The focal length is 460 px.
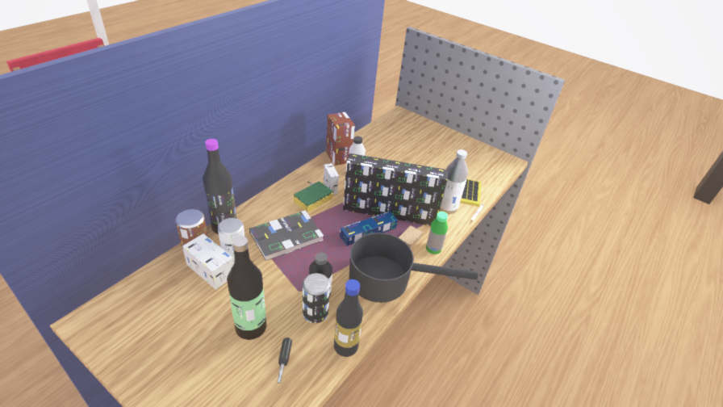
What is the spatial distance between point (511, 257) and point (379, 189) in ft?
4.665

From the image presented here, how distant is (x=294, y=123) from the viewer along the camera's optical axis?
1.727 metres

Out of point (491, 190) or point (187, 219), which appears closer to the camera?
point (187, 219)

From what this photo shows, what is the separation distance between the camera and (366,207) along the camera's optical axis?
1455 millimetres

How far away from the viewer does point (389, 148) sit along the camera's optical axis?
5.818 feet

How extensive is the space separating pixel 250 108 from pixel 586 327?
6.106ft

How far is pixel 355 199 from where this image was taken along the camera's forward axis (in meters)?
1.441

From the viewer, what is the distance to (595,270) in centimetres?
251.6

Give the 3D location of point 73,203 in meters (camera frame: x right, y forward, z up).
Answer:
(-0.724, 1.147, -0.001)

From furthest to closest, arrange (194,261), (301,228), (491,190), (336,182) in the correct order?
(491,190) > (336,182) > (301,228) > (194,261)

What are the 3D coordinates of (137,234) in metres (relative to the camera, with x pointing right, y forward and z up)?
(-0.665, 1.359, -0.092)

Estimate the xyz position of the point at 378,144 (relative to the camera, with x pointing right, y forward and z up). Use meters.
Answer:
(0.068, 1.788, 0.232)

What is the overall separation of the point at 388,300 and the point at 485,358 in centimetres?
105.8

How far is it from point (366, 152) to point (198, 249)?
0.767 meters

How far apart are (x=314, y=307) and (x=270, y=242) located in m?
0.296

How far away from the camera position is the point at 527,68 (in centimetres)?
161.5

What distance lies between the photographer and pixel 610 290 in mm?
2414

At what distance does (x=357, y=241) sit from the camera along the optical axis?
4.097 ft

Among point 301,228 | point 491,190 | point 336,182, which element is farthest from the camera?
point 491,190

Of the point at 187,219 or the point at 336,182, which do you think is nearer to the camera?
the point at 187,219

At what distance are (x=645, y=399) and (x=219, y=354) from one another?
1.852m

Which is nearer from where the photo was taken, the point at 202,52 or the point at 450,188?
the point at 202,52

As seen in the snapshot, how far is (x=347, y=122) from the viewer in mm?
1581
